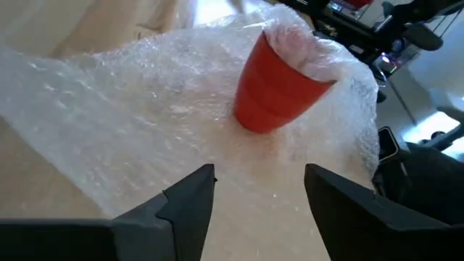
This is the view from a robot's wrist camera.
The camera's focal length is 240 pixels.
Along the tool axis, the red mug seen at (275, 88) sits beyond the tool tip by 124 mm.
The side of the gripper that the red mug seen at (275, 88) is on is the right.
